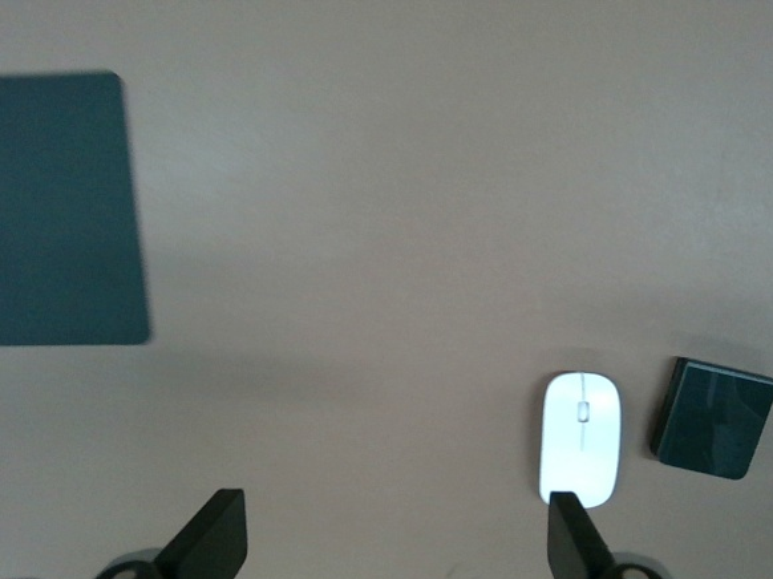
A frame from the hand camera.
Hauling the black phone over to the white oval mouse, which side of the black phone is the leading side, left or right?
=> Left
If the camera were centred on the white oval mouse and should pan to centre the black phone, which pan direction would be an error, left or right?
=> Left
